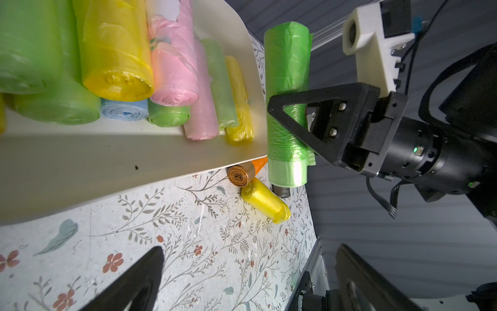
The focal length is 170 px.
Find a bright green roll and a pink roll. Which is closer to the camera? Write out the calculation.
Bright green roll: at (216, 63), depth ≈ 28.8 cm
Pink roll: at (201, 126), depth ≈ 24.5 cm
Comparison: 24.5 < 28.8
Answer: pink roll
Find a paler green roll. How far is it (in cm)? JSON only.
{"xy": [68, 105], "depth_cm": 13.0}
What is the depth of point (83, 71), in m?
0.127
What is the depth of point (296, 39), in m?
0.151
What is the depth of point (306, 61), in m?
0.159
